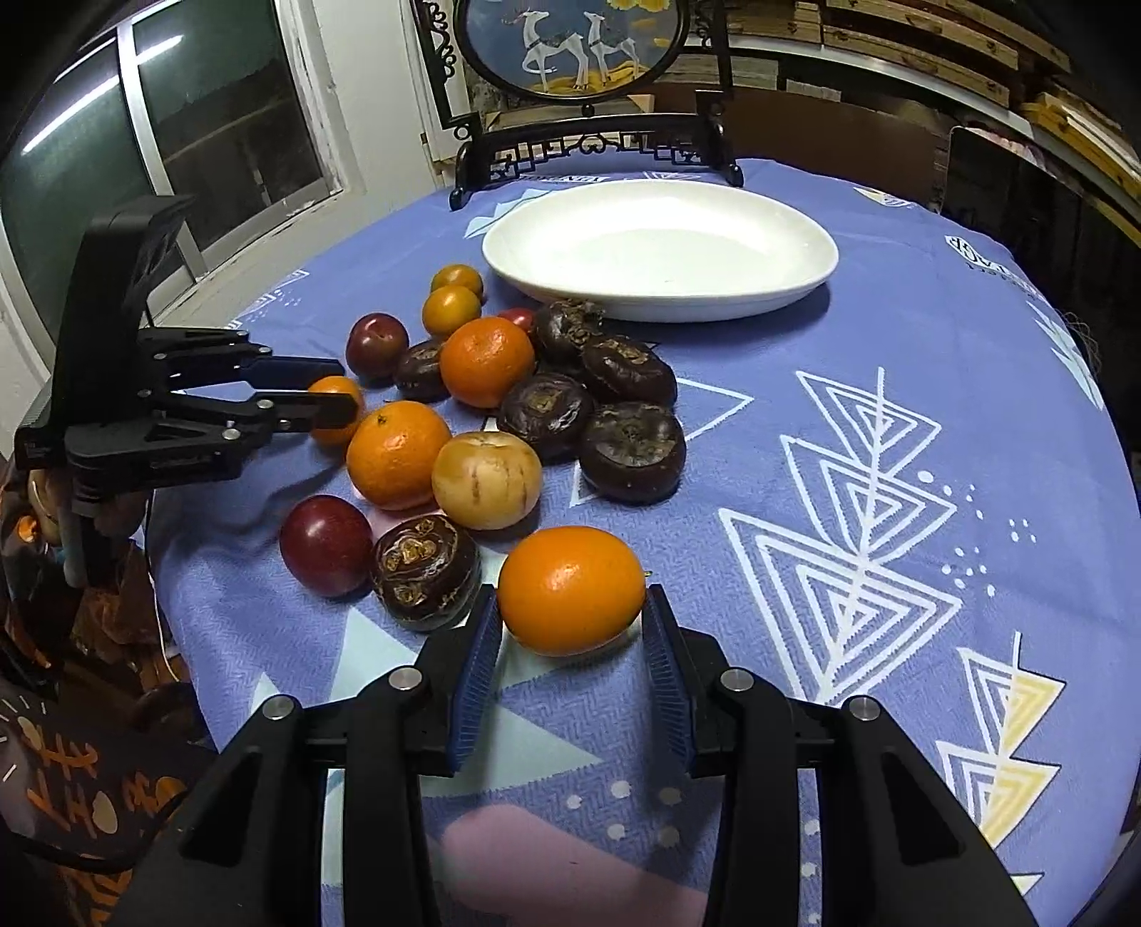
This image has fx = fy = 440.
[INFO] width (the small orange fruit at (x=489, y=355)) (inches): 1.7
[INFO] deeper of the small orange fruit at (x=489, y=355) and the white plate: white plate
